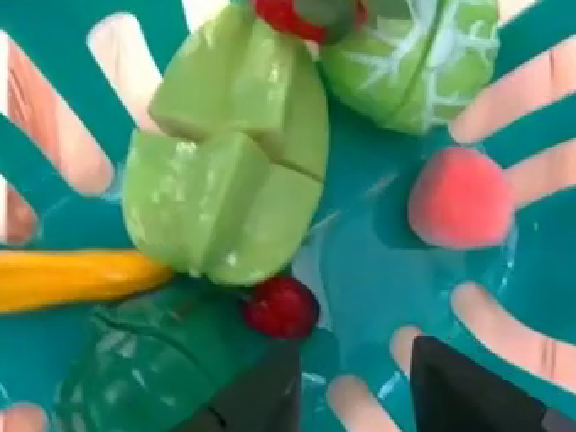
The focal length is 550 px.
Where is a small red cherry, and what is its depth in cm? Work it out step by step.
Position in the image: (281, 314)
Edge pixels: (252, 293), (314, 324)
Size in pixels = √((314 − 252)² + (324 − 293)²) = 69 px
True size ≈ 2.1 cm
Distance from the camera = focal length × true size ÷ size in pixels = 550 × 2.1 ÷ 69 = 16.7 cm
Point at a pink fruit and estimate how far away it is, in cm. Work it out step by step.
Position in the image: (460, 208)
Edge pixels: (409, 198), (512, 198)
Size in pixels = 512 − 409 = 103 px
True size ≈ 3.0 cm
Distance from the camera = focal length × true size ÷ size in pixels = 550 × 3.0 ÷ 103 = 16.0 cm
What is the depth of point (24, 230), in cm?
16.1
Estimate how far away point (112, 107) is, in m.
0.163
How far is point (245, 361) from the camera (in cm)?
14.8
